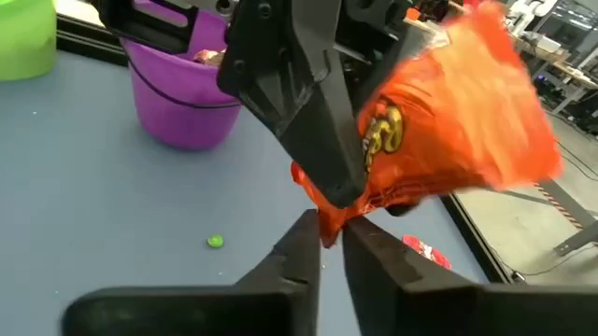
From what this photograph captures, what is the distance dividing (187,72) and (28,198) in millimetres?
179

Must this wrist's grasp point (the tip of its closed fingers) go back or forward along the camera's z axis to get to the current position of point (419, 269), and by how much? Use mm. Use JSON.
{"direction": "back", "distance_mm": 45}

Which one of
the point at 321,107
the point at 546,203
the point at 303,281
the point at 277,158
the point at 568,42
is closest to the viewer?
the point at 303,281

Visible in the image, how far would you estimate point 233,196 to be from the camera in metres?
0.354

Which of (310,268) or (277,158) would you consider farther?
(277,158)

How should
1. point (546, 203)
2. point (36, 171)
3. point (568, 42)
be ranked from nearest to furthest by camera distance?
point (36, 171) → point (546, 203) → point (568, 42)

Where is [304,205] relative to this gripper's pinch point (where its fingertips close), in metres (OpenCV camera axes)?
(-0.006, 0.028, 0.279)

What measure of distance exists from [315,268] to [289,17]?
7.9 centimetres

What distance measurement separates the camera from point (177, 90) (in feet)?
0.961

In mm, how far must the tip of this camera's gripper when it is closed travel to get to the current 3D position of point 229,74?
71

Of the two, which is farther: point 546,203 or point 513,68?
point 546,203

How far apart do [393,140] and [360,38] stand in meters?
0.066

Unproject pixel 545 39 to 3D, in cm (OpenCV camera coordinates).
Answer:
(252.8, -134.3, 309.4)

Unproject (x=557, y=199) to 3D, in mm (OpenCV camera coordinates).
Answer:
(2489, 289, 2900)

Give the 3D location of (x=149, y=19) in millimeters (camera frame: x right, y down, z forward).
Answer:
(-64, -64, 128)

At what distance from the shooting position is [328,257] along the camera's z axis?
343 millimetres

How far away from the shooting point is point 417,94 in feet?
0.314

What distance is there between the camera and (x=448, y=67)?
0.317 feet

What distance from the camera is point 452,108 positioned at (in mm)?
92

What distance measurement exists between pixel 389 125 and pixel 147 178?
0.987 feet

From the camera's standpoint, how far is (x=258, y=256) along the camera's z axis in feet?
1.019

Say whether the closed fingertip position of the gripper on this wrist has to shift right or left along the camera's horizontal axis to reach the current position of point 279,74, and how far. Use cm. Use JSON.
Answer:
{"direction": "left", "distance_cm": 1.9}

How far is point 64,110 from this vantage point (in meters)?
0.351

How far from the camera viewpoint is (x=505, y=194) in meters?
2.662

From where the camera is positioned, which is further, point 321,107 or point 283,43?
point 283,43

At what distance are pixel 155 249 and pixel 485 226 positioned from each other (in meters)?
2.408

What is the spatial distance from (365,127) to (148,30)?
102 millimetres
